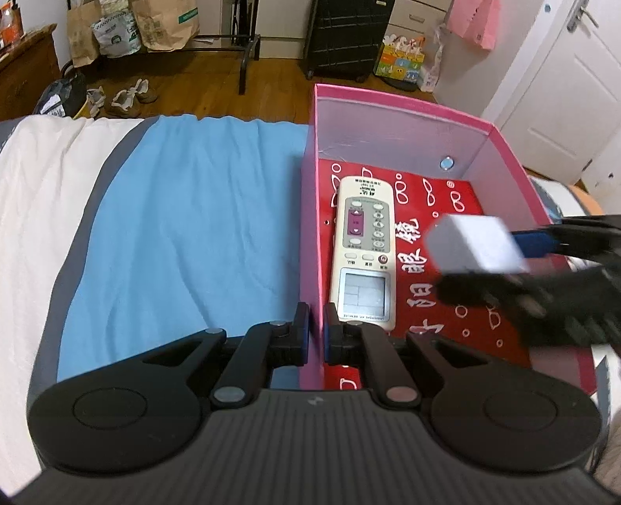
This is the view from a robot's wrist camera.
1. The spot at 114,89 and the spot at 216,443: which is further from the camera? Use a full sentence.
Out of the spot at 114,89 and the spot at 216,443, the one further from the camera is the spot at 114,89.
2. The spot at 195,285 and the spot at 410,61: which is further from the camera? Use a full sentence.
Out of the spot at 195,285 and the spot at 410,61, the one further from the camera is the spot at 410,61.
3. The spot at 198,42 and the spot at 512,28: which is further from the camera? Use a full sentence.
Out of the spot at 198,42 and the spot at 512,28, the one further from the camera is the spot at 198,42.
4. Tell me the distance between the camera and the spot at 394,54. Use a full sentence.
From where the picture was taken, the spot at 394,54 is about 1259 mm away.
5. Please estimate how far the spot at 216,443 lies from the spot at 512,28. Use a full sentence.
The spot at 216,443 and the spot at 512,28 sit about 1448 mm from each other.
